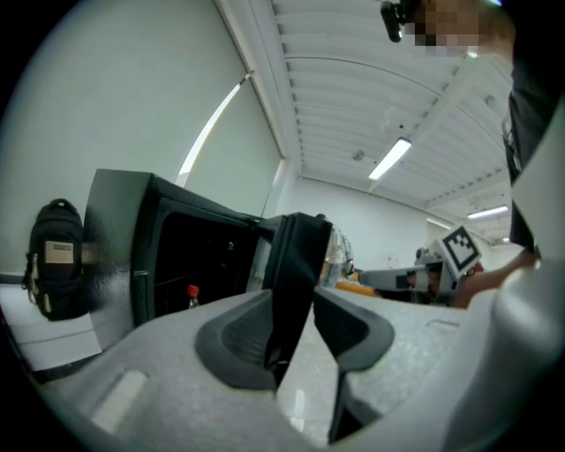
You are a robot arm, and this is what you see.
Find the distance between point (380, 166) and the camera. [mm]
approx. 2480 millimeters
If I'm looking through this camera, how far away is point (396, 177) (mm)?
approx. 2748 millimeters
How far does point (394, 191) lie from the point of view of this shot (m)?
approx. 3.372 meters
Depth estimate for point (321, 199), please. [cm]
approx. 397.5 centimeters
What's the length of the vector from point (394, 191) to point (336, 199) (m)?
approx. 1.853 meters
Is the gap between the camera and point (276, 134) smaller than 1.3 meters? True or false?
false
